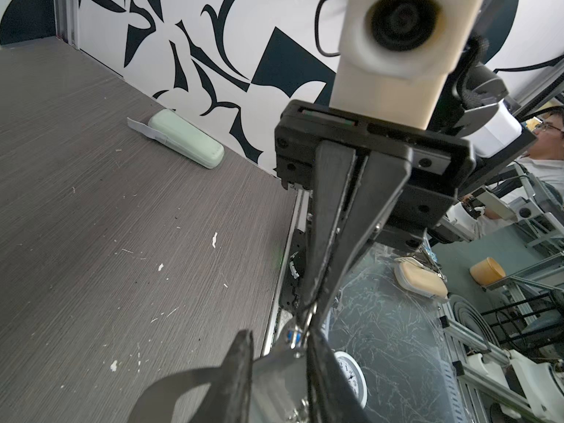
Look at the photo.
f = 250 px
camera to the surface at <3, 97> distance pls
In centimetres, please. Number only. 43.4
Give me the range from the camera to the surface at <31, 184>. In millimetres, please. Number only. 379
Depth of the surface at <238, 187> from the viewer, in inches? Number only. 24.3
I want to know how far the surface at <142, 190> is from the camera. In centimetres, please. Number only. 47.2
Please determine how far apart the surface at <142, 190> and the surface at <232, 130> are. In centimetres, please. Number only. 34.0
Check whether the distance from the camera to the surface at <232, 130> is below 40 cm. no
